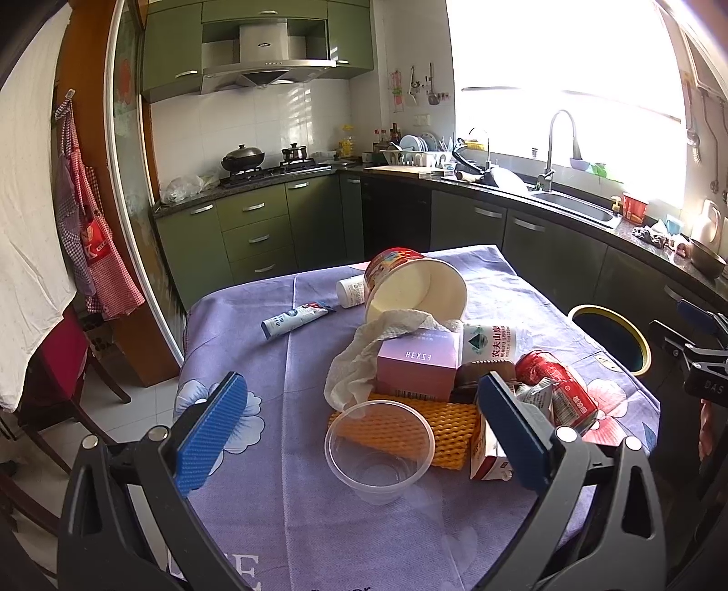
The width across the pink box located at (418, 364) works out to 3.0in.
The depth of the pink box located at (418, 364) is 9.9in.
